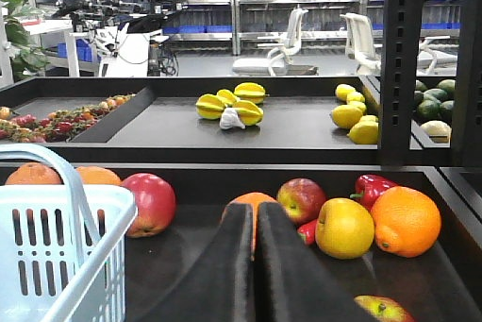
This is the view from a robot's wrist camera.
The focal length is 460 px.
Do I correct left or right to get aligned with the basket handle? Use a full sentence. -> The basket handle is positioned to the gripper's left.
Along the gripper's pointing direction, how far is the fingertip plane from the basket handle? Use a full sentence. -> To be level with the basket handle, the gripper must still advance 24.2 cm.
